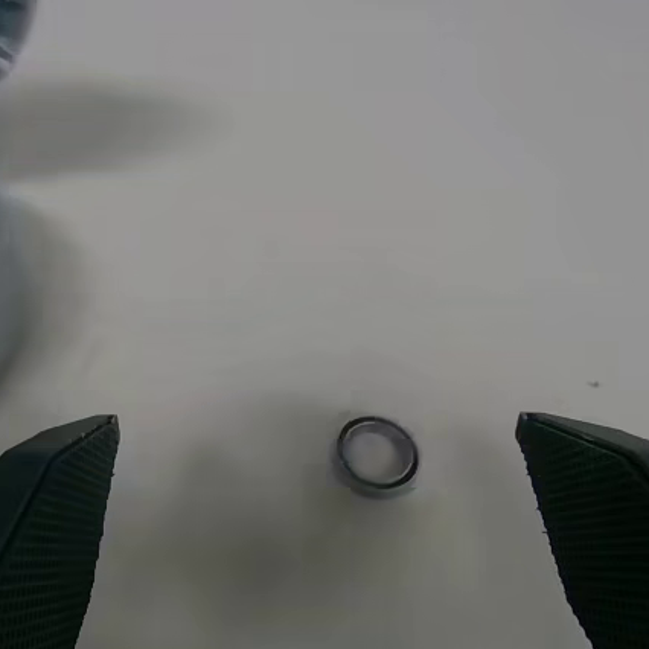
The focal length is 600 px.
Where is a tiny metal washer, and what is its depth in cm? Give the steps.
Pixel: (399, 483)
Opposite edges: (337, 457), (418, 457)
Apparent size = 418 - 337 = 81 px
Real size ≈ 1.9 cm
Distance = focal length · real size / apparent size = 600 · 1.9 / 81 = 14.1 cm
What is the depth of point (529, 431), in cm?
9.9
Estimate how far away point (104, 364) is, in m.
0.15
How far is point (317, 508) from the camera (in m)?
0.13
